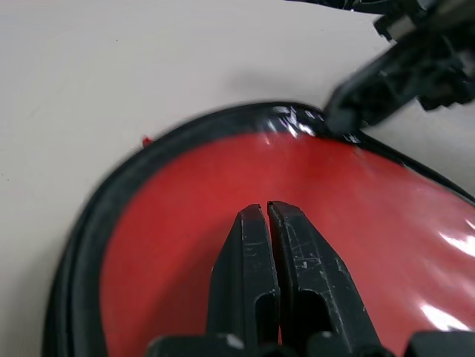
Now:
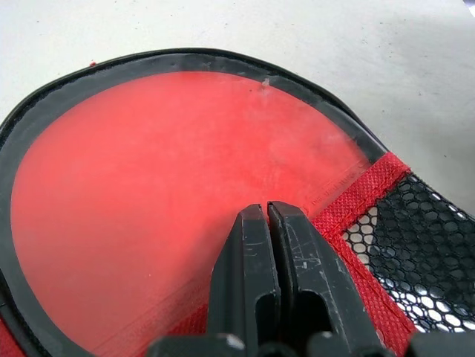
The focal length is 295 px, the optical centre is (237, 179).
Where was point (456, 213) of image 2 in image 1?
out of view
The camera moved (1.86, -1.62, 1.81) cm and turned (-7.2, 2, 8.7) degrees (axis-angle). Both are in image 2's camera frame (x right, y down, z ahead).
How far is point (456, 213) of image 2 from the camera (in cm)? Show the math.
Same point in image 1: out of view, so can't triangulate
Depth by eye: about 9.9 cm
